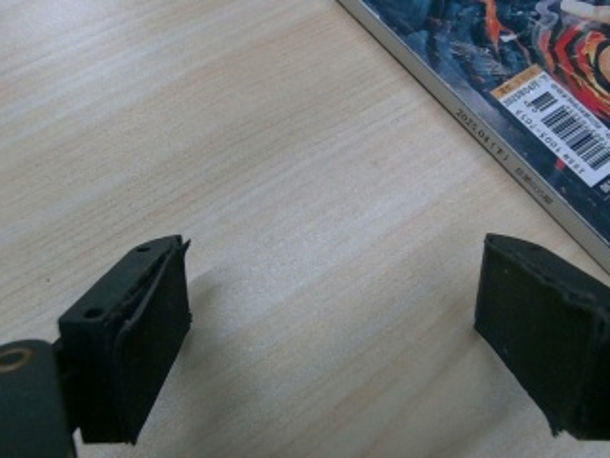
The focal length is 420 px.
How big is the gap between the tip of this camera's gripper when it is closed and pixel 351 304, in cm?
1.4

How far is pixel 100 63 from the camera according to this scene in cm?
13.8

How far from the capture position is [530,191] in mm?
120

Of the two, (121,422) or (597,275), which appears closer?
(121,422)

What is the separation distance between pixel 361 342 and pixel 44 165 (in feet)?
0.346

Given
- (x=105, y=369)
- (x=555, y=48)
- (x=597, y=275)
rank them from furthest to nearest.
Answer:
(x=555, y=48)
(x=597, y=275)
(x=105, y=369)

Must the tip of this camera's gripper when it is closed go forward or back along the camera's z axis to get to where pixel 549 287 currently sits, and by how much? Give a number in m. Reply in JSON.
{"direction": "back", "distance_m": 0.044}

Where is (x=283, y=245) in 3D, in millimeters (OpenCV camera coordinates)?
(-6, 4, 115)

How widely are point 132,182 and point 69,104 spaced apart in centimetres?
3.8

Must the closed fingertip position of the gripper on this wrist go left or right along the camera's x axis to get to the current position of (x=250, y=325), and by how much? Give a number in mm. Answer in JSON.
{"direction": "left", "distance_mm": 23}

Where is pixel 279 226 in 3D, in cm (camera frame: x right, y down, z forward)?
(-0.7, -0.1, 11.7)

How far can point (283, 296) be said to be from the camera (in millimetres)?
109

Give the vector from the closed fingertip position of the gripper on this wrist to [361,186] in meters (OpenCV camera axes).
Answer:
(0.008, -0.020, 0.009)

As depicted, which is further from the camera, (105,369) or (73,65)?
(73,65)

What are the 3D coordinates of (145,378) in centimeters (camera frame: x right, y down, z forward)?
(-2.7, 2.6, 7.0)

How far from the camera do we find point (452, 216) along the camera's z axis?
119mm

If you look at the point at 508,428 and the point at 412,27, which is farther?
the point at 412,27

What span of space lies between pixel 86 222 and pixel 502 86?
0.425 ft

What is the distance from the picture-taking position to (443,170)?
12.5 cm

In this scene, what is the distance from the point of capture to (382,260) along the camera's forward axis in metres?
0.114

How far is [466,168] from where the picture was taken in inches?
4.93

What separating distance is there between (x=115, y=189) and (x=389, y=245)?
0.081 meters

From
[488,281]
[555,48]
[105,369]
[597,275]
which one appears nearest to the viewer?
[105,369]

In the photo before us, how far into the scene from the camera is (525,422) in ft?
0.323

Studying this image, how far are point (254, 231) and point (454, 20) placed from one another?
0.097 metres

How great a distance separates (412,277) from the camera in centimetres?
11.2
